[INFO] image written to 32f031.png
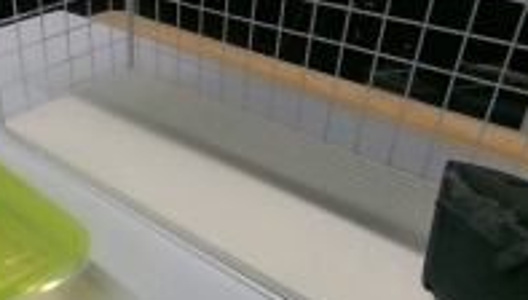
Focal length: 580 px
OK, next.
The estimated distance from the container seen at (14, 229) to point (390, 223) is 23 centimeters.
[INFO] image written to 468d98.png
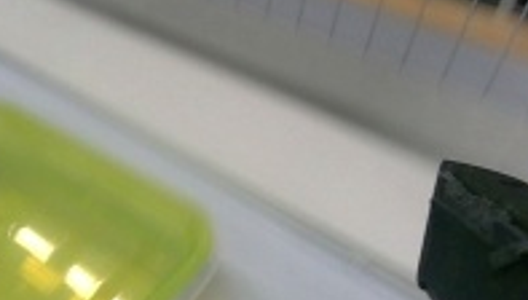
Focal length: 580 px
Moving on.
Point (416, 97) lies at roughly 38 centimeters from the camera.
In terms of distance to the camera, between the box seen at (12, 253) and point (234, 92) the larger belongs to point (234, 92).
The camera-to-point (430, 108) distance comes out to 37 centimeters.
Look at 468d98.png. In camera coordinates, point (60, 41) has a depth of 38 centimeters.
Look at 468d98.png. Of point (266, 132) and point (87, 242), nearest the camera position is point (87, 242).
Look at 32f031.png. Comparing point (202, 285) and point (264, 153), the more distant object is point (264, 153).
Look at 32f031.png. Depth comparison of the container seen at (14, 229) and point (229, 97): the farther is point (229, 97).
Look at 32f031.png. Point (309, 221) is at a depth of 38 centimeters.
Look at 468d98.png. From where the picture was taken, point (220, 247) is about 29 centimeters away.
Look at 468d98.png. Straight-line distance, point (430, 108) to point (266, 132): 10 centimeters.
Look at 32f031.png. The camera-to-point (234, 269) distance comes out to 35 centimeters.
